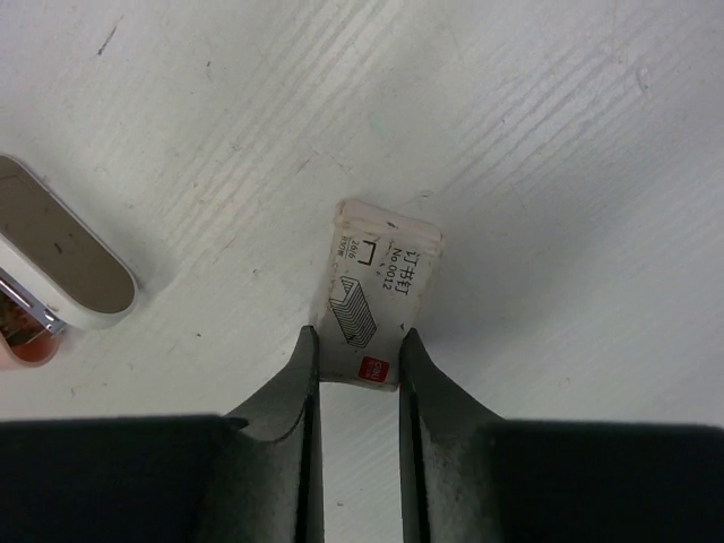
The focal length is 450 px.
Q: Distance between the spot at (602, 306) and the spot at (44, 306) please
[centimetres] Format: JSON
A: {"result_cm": 16.9}
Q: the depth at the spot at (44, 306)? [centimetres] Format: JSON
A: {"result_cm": 12.7}
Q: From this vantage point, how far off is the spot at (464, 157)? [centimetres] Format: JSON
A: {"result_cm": 12.8}
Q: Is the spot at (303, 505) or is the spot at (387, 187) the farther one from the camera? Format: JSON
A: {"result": "spot at (387, 187)"}
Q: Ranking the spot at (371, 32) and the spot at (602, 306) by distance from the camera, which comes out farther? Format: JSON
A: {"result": "spot at (602, 306)"}
